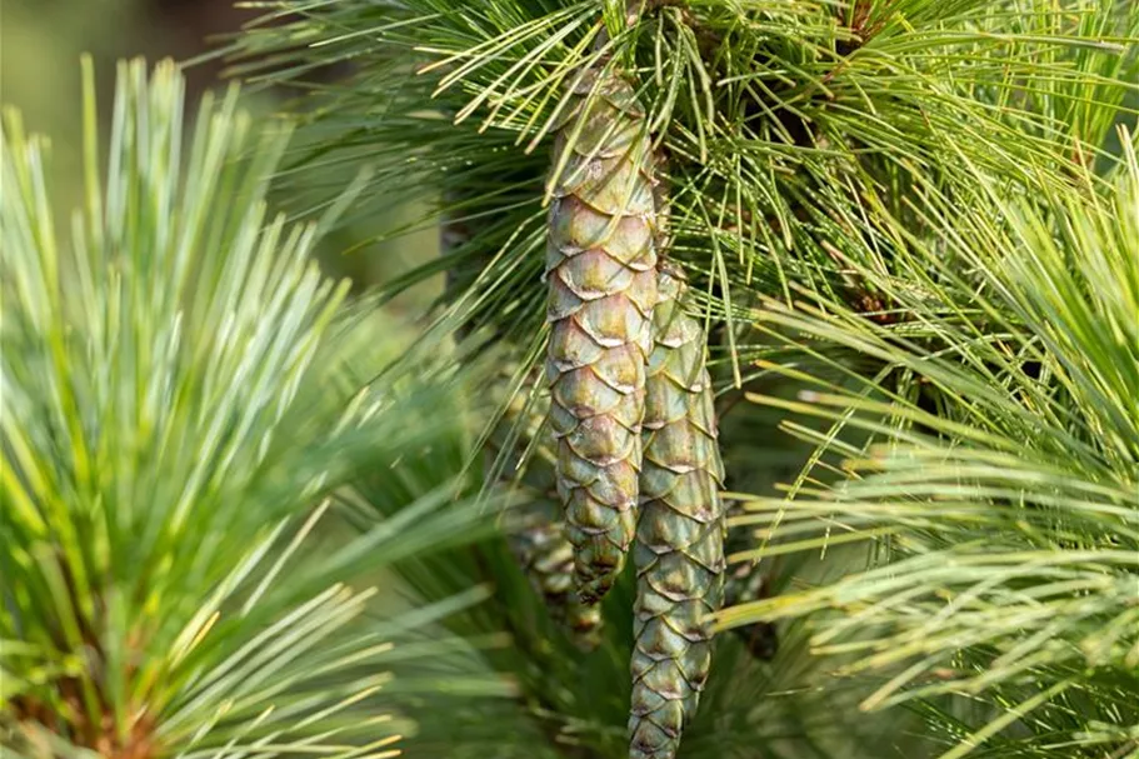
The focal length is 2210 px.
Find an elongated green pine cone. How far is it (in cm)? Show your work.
Pixel: (602, 318)
Edges: (598, 599), (602, 74)
Apparent size = sqrt((602 - 598)^2 + (599 - 74)^2) = 525 px
Actual size: about 14.5 cm
Depth = focal length * actual size / apparent size = 2210 * 14.5 / 525 = 61.0 cm
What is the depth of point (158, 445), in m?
0.56
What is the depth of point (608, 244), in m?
0.61
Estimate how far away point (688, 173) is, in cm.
67.4
